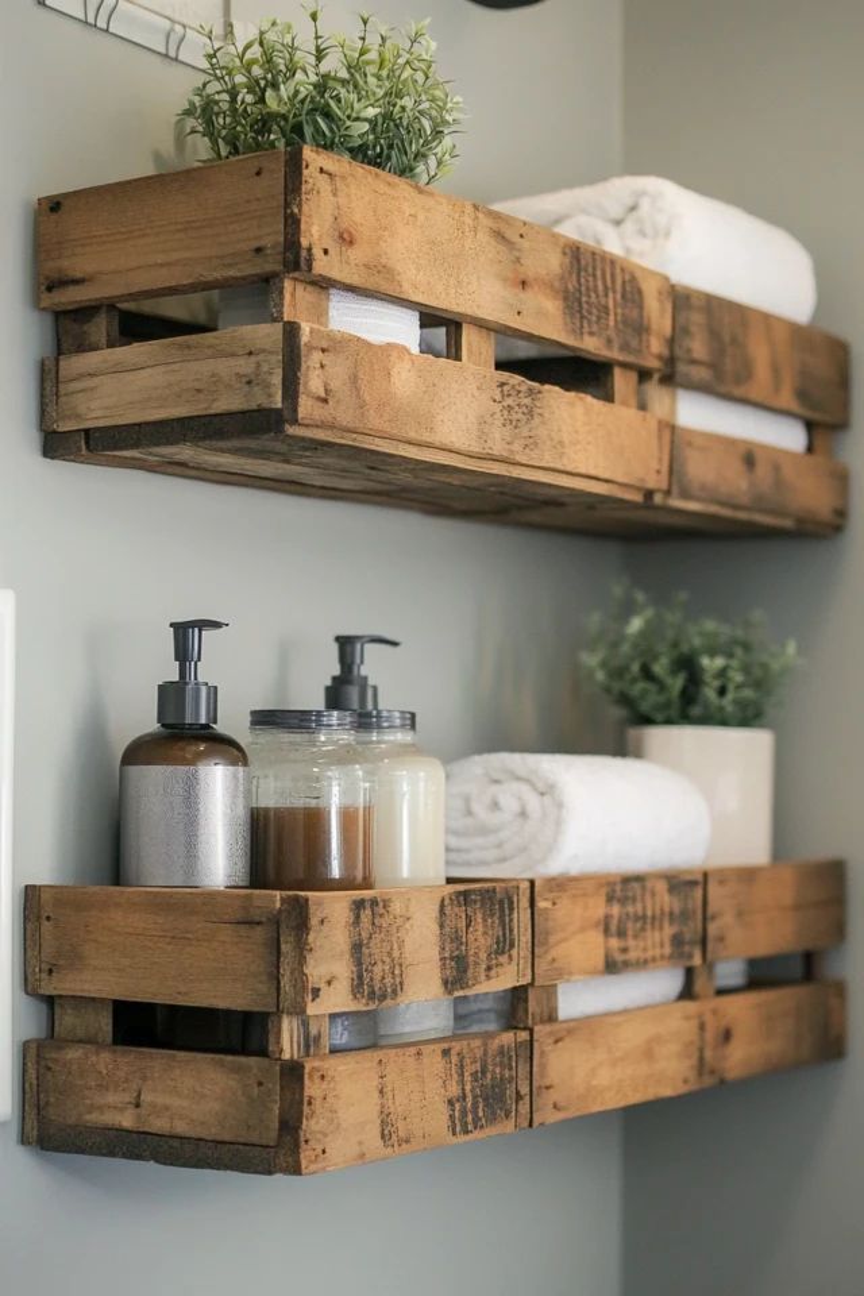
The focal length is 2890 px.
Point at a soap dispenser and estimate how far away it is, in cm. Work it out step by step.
Location: (398, 813)
Edge pixels: (370, 635), (431, 1036)
Span in pixels = √((431 − 370)² + (1036 − 635)²) = 406 px
Physical span ≈ 22.3 cm
Depth = focal length × physical span / span in pixels = 2890 × 22.3 / 406 = 158.7 cm
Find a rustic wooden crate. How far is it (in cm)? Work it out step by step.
Location: (402, 969)
Edge pixels: (31, 1044), (834, 983)
Span in pixels = √((834 − 31)² + (1044 − 983)²) = 805 px
Physical span ≈ 42.7 cm
Depth = focal length × physical span / span in pixels = 2890 × 42.7 / 805 = 153.3 cm
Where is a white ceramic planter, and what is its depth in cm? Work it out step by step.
Location: (725, 793)
Edge pixels: (701, 725), (744, 984)
Span in pixels = √((744 − 701)² + (984 − 725)²) = 263 px
Physical span ≈ 17.2 cm
Depth = focal length × physical span / span in pixels = 2890 × 17.2 / 263 = 189.0 cm
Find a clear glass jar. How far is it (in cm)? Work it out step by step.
Location: (313, 821)
Edge pixels: (294, 713), (351, 1048)
Span in pixels = √((351 − 294)² + (1048 − 713)²) = 340 px
Physical span ≈ 18.1 cm
Depth = focal length × physical span / span in pixels = 2890 × 18.1 / 340 = 153.9 cm
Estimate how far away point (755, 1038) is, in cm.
184.6
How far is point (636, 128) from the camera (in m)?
2.077
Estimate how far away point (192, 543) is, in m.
1.662
